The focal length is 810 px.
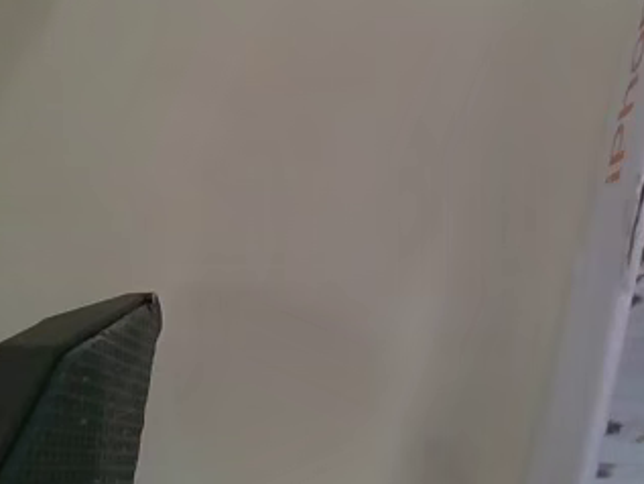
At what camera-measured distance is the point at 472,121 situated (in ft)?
0.405

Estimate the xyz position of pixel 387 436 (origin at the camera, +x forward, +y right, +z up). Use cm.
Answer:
(11.7, 1.0, -2.9)

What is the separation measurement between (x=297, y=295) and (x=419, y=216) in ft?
0.072

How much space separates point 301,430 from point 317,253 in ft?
0.086

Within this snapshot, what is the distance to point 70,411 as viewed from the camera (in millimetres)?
74

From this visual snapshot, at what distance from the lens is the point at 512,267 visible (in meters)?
0.119

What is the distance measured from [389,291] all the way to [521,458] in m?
0.031

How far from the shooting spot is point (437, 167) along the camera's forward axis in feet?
0.403

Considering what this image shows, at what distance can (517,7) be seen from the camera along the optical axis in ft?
0.411

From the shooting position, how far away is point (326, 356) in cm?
11.9

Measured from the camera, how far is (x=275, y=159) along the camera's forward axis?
0.125 m

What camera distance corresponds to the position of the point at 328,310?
0.120 meters

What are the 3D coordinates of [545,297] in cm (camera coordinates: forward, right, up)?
(11.8, 3.3, -0.8)

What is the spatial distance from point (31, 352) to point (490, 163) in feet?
0.240

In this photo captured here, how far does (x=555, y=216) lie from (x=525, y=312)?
0.015m

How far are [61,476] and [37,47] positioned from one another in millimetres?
79

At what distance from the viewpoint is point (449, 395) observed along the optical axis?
4.61 inches

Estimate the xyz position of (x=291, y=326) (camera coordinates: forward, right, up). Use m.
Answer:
(0.120, -0.004, -0.013)
